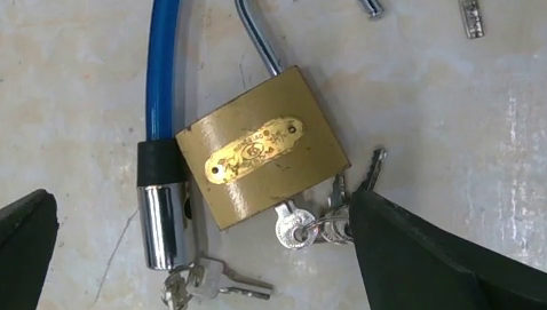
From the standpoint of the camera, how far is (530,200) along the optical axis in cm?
21.2

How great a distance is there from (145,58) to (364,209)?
0.504ft

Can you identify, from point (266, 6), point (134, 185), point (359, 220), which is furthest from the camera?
point (134, 185)

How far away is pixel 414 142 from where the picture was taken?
0.220 metres

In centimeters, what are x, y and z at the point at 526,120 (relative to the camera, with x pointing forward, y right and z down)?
(21.0, 10.1, -1.4)

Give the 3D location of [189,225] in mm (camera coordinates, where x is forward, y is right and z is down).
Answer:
(237, -41, 34)

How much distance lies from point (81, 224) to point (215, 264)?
79 mm

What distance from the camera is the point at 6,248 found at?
10.6 cm

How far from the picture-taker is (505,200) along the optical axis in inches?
8.43

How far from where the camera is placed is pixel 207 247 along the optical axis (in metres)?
0.246

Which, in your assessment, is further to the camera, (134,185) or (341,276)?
(134,185)

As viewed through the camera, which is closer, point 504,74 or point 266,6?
point 504,74

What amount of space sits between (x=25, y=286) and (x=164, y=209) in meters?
0.108

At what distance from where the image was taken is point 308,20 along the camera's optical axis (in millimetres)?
227

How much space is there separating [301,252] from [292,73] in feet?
0.272

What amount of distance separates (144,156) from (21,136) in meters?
0.095

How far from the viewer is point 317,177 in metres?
0.214

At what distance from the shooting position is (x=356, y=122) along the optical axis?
0.226 meters

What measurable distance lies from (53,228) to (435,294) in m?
0.105

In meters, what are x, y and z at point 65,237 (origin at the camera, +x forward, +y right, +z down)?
(0.264, -0.115, 0.046)

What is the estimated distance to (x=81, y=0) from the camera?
0.833 ft

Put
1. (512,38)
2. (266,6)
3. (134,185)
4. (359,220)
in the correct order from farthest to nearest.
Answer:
1. (134,185)
2. (266,6)
3. (512,38)
4. (359,220)

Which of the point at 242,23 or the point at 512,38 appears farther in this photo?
the point at 242,23
